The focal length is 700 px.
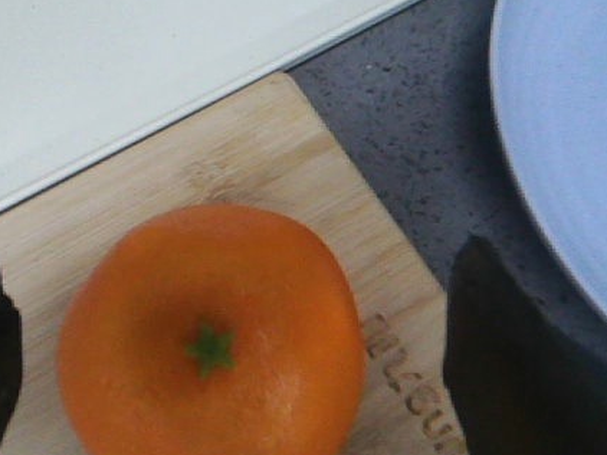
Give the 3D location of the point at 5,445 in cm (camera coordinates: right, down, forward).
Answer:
(-8.3, 6.0, 19.7)

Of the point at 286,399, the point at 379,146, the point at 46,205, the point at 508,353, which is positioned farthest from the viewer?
the point at 379,146

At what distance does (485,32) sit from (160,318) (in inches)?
6.85

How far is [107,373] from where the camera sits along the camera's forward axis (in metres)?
0.15

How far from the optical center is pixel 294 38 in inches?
9.87

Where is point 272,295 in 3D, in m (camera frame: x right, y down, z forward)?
(-0.007, 0.015, 0.159)

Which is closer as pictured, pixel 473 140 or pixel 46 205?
pixel 46 205

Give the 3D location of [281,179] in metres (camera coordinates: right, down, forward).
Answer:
(-0.007, -0.015, 0.225)

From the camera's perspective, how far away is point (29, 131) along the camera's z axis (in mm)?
236

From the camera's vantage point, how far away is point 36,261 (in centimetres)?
21.3

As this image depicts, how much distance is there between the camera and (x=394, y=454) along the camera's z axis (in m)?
0.20

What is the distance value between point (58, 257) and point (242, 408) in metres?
0.09

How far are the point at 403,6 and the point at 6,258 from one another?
163 mm

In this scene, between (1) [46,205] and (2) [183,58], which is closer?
(1) [46,205]

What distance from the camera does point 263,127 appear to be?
0.755 ft

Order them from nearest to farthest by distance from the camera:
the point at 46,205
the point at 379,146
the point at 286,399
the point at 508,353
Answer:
the point at 508,353, the point at 286,399, the point at 46,205, the point at 379,146

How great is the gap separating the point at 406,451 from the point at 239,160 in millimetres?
99

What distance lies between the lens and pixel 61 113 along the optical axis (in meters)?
0.24

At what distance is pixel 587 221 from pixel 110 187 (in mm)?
153

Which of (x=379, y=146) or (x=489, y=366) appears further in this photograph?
(x=379, y=146)

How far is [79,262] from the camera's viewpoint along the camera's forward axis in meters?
0.21

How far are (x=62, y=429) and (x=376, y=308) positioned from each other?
9.6 cm

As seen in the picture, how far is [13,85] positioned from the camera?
24.1 centimetres
